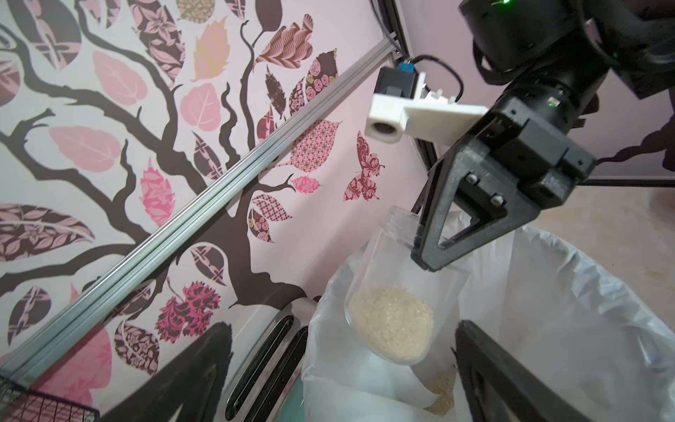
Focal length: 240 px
What is the range offset of the off-white rice grains at (392, 321) behind the surface at (568, 160)? A rough figure will do. Answer: 5 cm
Is the camera closer to the surface at (592, 40) than to the white plastic bag at (547, 292)? Write 1 for yes and 0 for no. Answer: 1
Depth comparison between the surface at (324, 302) and the surface at (480, 401): which is farther? Answer: the surface at (324, 302)
which one closer to camera, the surface at (287, 336) or the surface at (383, 117)? Answer: the surface at (383, 117)
The surface at (342, 281): less than 12 cm from camera? Write 1 for yes and 0 for no. Answer: 0
